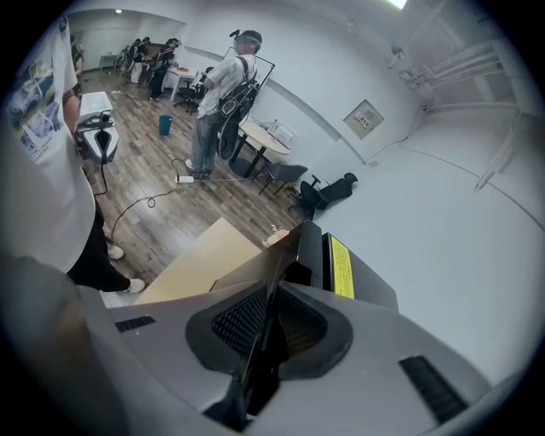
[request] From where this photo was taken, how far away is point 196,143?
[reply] 125.6 centimetres
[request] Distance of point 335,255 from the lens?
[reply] 14.6 centimetres
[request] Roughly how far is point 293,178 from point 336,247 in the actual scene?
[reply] 190.2 centimetres
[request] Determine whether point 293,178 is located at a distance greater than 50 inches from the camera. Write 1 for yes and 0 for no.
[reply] 1
